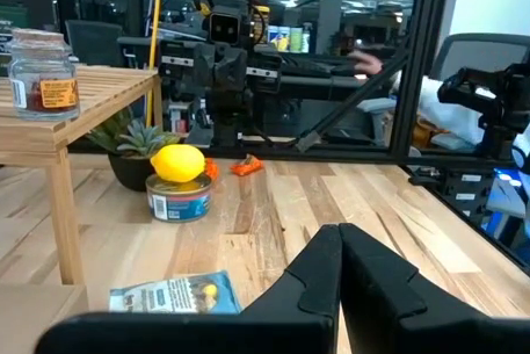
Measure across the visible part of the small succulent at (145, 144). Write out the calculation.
True span ≈ 4.7 cm
Edges: (141, 157), (153, 127)
Span in the image = √((153 - 141)² + (157 - 127)²) = 32 px
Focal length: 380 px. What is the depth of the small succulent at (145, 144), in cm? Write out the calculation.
Depth = focal length · true span / span in the image = 380 · 4.7 / 32 = 55.8 cm
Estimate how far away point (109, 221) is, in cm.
48.1
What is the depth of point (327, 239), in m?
0.091
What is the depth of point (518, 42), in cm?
121.8
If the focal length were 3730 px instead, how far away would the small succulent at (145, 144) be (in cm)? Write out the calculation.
Depth = focal length · true span / span in the image = 3730 · 4.7 / 32 = 547.8 cm
